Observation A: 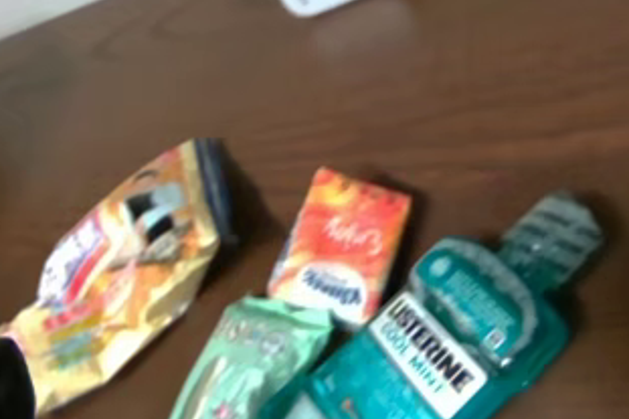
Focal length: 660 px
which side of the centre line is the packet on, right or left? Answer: Left
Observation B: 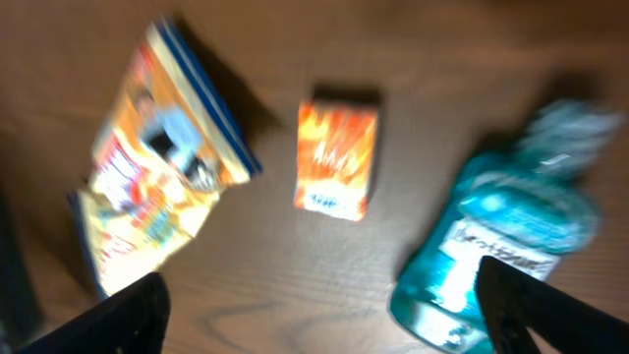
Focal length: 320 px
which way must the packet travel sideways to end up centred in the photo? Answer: Right
